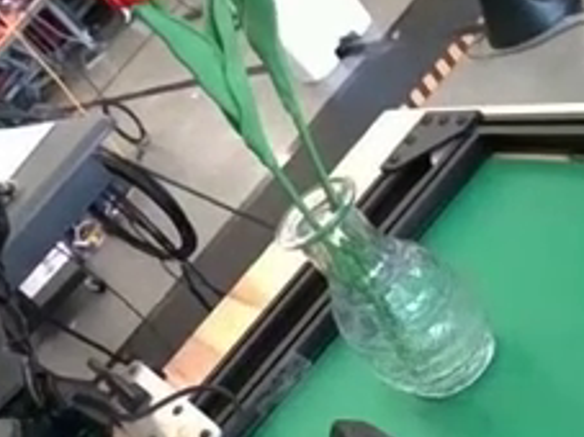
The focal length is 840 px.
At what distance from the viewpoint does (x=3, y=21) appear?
4.503m

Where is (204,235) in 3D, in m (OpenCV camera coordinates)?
(-0.158, 0.029, 1.492)

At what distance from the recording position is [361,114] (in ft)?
9.840

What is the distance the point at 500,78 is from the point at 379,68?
0.713 metres

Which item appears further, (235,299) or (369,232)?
(235,299)

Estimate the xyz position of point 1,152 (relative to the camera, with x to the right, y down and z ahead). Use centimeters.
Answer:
(-42.0, -10.0, 117.1)

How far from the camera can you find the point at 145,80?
487.4 centimetres

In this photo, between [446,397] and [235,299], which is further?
[235,299]

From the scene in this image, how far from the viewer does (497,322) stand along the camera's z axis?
0.516 meters

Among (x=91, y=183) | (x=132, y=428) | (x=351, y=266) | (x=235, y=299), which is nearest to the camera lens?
(x=351, y=266)

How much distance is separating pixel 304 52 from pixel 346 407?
3015mm

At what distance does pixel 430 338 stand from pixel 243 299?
28.5 centimetres

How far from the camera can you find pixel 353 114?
303.0cm

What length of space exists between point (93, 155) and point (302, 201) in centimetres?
59.6

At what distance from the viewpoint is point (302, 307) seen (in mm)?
647

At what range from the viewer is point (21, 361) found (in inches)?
20.30

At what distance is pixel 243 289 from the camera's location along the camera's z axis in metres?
0.749

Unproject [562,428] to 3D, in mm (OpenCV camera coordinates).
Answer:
(128, 103, 433)

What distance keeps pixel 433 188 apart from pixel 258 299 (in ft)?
0.561

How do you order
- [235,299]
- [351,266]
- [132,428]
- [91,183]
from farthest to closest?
[91,183]
[235,299]
[132,428]
[351,266]

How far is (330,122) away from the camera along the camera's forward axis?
3109 mm

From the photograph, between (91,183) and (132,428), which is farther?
(91,183)

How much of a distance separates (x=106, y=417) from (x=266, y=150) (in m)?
0.233
